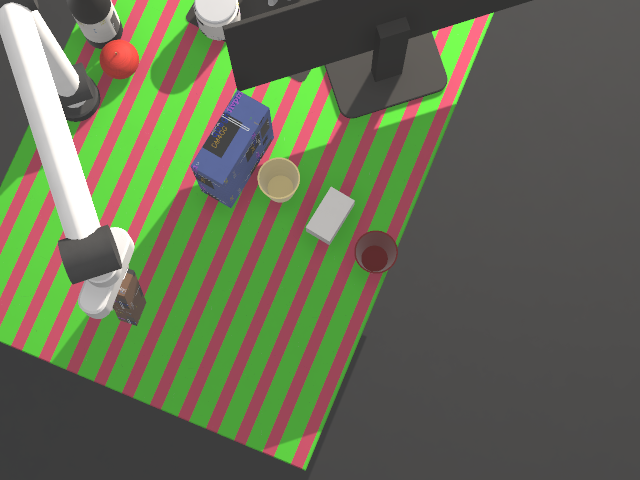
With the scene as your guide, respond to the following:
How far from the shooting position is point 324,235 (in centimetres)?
255.9

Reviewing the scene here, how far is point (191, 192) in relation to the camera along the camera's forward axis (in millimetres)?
2617

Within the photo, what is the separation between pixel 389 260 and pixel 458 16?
0.471m

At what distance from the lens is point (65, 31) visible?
348.1cm

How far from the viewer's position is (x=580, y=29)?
11.405ft

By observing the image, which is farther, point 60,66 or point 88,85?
point 88,85

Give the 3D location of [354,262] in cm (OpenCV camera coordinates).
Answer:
(6.6, 4.3, 259.3)

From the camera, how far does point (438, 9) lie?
2.405 metres

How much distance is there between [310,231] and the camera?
101.35 inches

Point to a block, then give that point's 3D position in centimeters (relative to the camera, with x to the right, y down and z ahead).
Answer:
(330, 215), at (2.0, -4.6, 256.5)

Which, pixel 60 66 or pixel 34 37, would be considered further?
pixel 60 66

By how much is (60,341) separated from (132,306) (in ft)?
0.923

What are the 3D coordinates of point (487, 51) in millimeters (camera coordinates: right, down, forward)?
(427, -480, 3468)

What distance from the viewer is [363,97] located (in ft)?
8.644

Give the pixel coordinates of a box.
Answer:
[233,149]

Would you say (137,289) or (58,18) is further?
(58,18)

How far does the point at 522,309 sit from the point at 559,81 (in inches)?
23.29

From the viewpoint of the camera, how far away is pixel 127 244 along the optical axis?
2156mm

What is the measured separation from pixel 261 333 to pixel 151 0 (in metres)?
0.694
